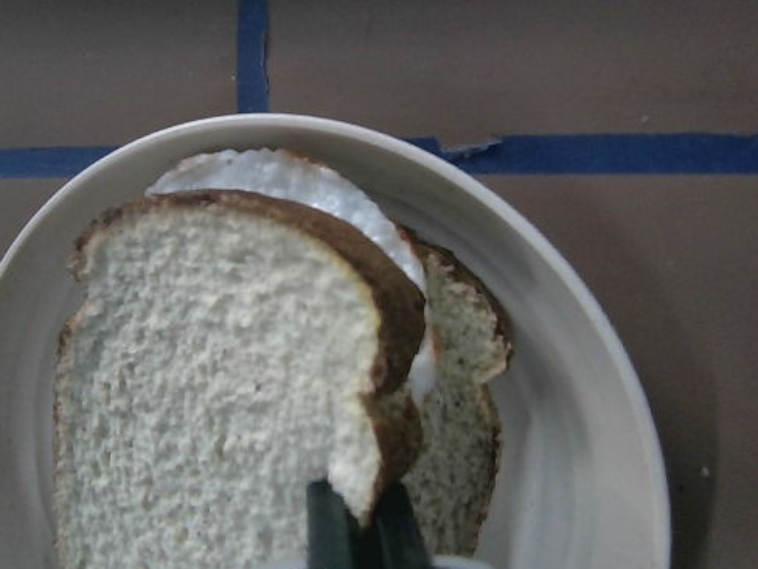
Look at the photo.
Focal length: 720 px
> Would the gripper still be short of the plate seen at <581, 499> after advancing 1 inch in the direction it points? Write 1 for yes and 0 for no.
0
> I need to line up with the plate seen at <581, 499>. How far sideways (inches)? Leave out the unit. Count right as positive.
2.2
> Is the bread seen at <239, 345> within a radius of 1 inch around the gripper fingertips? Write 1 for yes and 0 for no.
0
